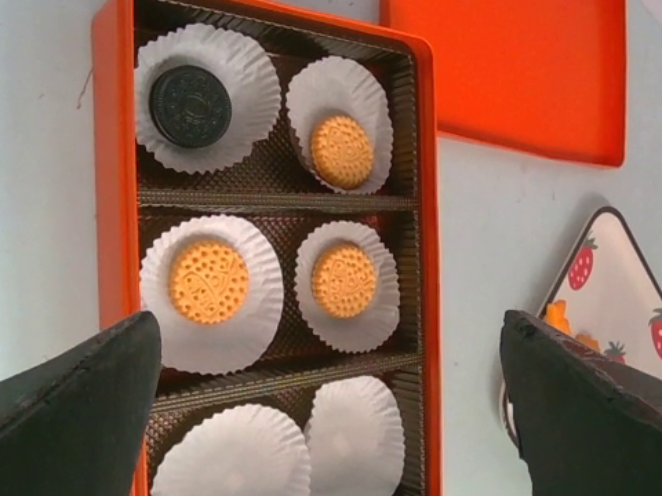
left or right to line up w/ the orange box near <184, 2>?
Left
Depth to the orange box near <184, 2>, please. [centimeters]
Around 30.4 centimetres
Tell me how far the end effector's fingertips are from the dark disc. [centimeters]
Around 22.5 centimetres
